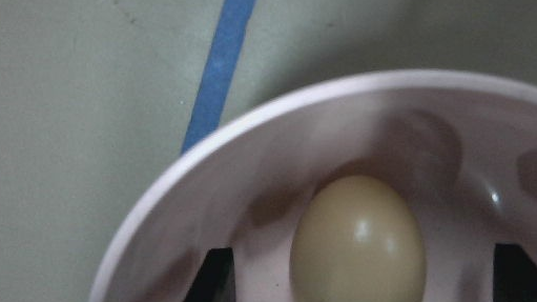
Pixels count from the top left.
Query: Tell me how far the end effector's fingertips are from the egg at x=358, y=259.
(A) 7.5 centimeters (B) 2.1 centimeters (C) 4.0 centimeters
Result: (B) 2.1 centimeters
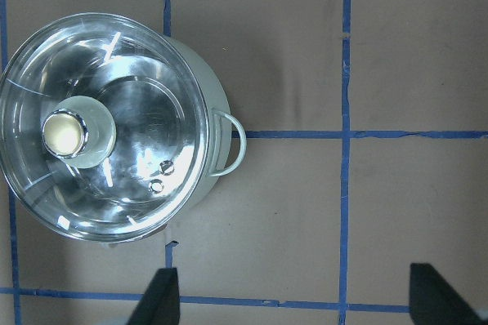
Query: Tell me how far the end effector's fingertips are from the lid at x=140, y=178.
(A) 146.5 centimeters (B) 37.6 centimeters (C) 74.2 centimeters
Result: (B) 37.6 centimeters
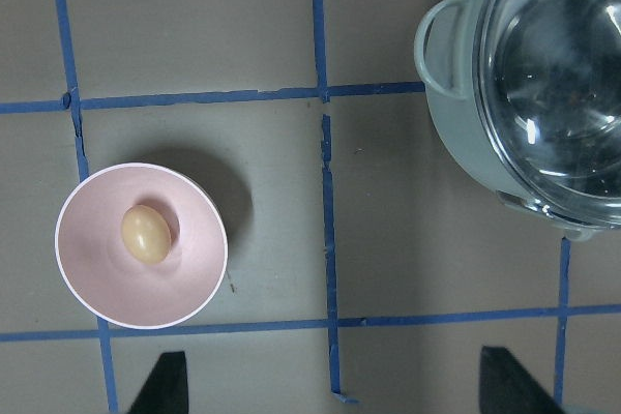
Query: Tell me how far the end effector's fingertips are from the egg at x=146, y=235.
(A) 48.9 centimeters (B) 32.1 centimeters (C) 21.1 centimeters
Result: (B) 32.1 centimeters
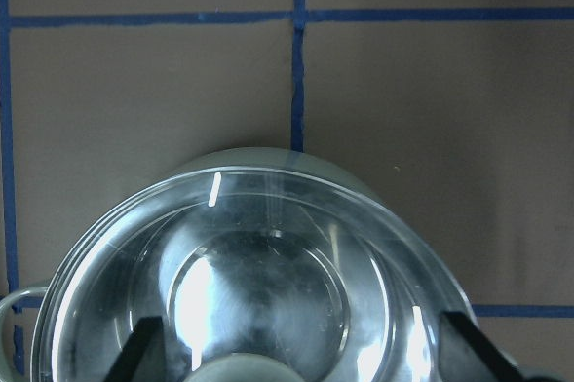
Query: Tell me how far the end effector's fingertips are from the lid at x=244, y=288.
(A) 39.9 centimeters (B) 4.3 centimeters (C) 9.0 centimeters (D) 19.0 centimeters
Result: (D) 19.0 centimeters
